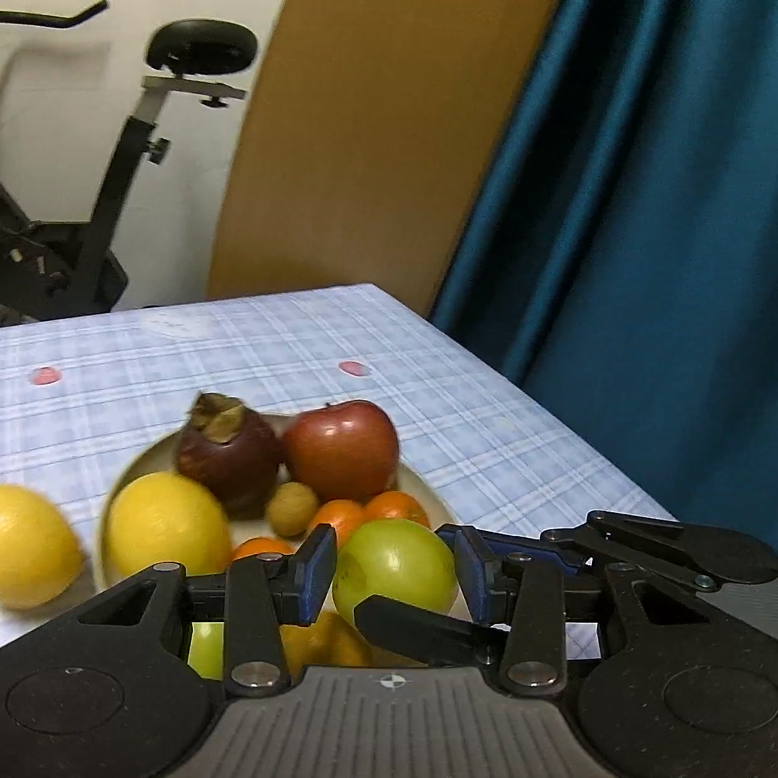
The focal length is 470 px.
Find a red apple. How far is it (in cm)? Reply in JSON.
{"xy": [340, 449], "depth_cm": 23.9}
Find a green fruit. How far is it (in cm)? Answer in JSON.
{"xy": [400, 560], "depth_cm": 14.4}
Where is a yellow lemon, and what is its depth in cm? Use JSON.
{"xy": [163, 517], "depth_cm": 16.7}
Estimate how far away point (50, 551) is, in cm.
15.1
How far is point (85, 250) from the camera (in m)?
0.768
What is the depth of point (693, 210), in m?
0.358
